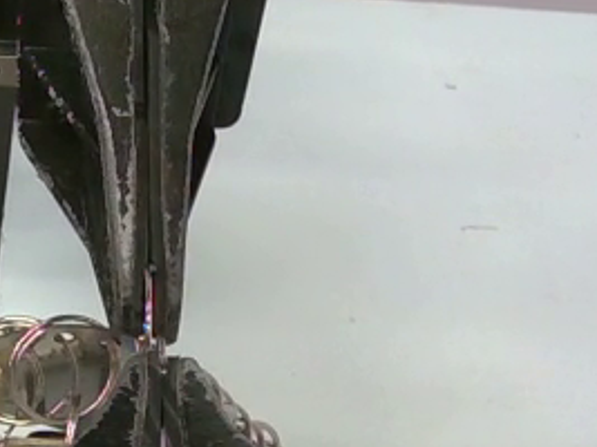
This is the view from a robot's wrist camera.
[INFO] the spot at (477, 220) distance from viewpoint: 614 mm
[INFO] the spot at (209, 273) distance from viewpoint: 537 mm
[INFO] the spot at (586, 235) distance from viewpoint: 624 mm
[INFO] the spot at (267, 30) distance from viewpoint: 702 mm
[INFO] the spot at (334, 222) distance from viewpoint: 586 mm
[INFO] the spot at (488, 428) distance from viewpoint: 509 mm
